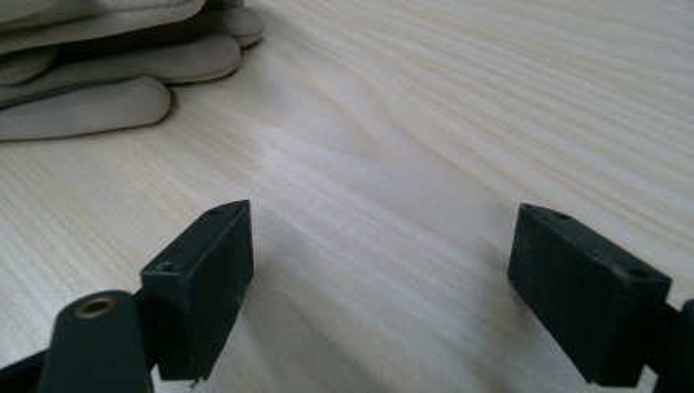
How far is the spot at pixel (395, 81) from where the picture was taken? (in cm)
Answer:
14.5 centimetres
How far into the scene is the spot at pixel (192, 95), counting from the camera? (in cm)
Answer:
14.0 centimetres
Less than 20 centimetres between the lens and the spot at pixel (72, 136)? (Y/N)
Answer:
Y
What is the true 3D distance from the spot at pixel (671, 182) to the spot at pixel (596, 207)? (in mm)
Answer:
30 millimetres
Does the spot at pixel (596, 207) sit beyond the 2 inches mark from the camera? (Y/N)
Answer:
Y
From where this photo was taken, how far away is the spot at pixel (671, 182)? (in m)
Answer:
0.122 metres
